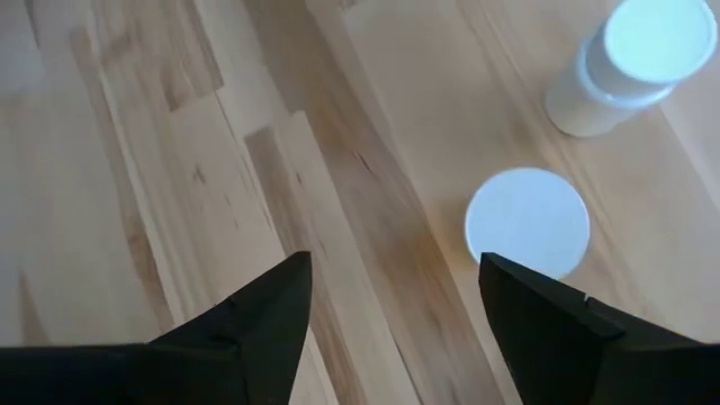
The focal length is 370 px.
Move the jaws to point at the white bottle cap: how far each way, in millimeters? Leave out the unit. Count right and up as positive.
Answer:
[48, 3]
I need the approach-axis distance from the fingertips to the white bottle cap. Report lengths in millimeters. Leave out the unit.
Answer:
25
